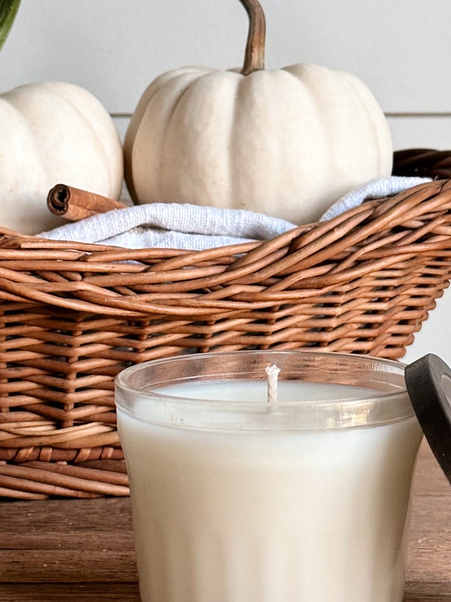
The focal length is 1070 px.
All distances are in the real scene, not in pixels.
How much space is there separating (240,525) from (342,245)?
8.3 inches

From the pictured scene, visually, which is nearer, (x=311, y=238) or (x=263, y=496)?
(x=263, y=496)

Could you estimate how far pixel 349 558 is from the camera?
0.42 metres

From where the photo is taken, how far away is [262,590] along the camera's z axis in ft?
1.36

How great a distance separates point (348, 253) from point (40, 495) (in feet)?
0.74

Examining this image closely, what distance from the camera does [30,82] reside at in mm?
999

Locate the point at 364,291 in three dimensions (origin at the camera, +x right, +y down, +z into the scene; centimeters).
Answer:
(8, -1, 62)

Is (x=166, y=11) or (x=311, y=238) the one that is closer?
(x=311, y=238)

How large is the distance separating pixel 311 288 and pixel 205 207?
0.26 feet

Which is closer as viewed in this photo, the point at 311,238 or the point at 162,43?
the point at 311,238

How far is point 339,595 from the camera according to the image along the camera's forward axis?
0.42m

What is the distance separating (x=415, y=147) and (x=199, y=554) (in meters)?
0.64

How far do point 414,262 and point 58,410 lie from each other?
226 millimetres

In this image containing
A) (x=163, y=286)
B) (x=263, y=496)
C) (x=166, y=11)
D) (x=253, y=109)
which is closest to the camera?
(x=263, y=496)

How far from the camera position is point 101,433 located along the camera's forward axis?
2.04 feet

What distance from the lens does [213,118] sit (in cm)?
67

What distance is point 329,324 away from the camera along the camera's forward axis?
0.62 metres

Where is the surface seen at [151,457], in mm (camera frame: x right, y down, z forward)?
(-29, 61, 425)

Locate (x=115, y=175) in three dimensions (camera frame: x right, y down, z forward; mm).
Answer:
(-71, -81, 698)

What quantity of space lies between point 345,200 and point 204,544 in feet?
0.89

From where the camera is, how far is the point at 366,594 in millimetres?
428

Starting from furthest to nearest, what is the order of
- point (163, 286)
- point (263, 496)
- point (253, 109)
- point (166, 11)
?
1. point (166, 11)
2. point (253, 109)
3. point (163, 286)
4. point (263, 496)

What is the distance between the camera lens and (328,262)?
601 mm
